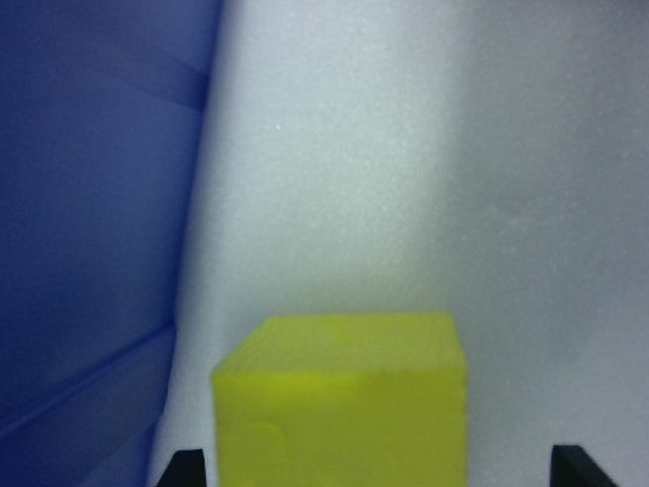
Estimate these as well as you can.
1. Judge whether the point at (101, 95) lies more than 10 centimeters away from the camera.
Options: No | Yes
Yes
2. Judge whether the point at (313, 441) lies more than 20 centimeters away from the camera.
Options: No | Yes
No
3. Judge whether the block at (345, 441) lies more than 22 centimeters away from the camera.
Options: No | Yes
No
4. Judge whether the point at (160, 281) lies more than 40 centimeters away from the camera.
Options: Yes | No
No
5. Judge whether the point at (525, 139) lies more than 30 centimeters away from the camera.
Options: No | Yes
No
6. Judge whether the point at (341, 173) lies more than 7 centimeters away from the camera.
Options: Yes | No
Yes
